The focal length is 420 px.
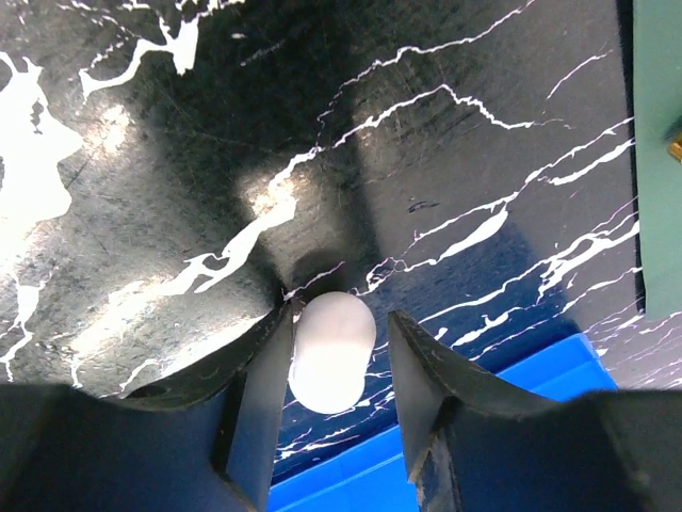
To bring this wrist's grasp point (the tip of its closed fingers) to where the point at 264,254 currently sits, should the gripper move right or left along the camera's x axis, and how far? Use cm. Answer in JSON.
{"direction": "left", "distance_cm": 2.2}

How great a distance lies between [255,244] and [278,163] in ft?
0.093

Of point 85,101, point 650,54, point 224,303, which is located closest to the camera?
point 85,101

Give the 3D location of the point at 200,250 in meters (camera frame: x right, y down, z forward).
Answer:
(-0.040, -0.003, 0.118)

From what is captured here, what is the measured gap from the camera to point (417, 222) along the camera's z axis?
0.132 meters

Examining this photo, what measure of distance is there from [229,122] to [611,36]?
9.4cm

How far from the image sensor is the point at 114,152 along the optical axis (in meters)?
0.091

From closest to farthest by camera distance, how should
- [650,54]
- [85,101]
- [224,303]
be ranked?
[85,101] → [650,54] → [224,303]

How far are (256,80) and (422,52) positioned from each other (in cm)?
3.7

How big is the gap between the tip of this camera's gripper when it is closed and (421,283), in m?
0.034

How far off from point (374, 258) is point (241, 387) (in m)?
0.075

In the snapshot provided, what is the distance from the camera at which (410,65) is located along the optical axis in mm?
93

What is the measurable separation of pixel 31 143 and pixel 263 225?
0.180ft

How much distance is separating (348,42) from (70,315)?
0.111 meters

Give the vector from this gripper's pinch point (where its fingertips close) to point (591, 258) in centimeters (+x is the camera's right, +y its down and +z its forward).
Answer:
(10.8, -2.0, 2.6)

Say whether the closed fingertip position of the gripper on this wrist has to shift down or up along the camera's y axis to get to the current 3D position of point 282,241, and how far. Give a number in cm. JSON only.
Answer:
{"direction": "up", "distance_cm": 2.5}

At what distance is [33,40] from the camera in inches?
2.85

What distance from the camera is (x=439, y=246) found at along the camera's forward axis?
0.144m

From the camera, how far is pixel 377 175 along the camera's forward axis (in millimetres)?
114

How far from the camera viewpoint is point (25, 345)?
0.423 ft

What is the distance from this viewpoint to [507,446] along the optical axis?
0.163ft

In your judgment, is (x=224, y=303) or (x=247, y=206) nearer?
(x=247, y=206)

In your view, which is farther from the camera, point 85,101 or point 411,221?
point 411,221

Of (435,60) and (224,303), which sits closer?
(435,60)

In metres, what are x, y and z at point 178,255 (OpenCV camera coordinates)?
(-0.046, -0.001, 0.117)

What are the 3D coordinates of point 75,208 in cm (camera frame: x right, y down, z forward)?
(-6.4, -1.2, 9.8)

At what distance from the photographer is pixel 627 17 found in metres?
0.097
